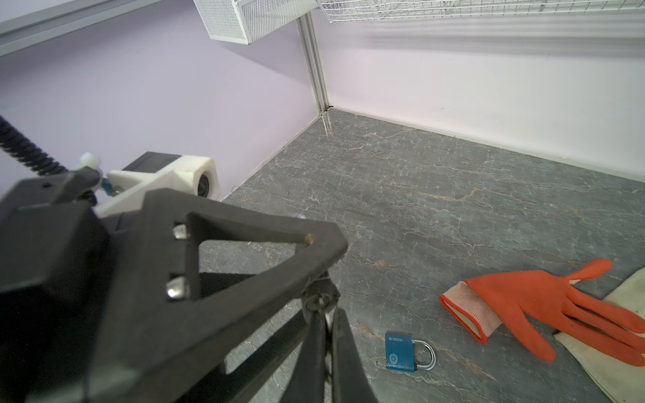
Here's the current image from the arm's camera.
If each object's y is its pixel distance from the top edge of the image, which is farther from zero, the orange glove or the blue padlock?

the blue padlock

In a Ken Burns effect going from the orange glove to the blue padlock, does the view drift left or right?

left

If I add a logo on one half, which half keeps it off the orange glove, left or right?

left

